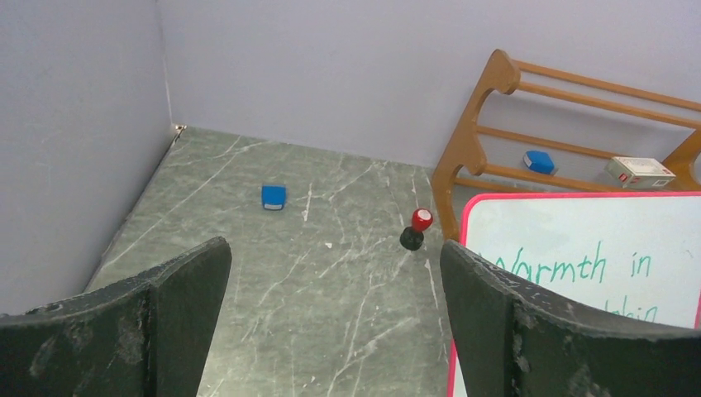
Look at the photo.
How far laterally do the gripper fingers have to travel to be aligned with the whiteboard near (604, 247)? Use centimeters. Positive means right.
31.9
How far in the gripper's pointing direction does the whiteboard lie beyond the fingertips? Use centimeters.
15.2
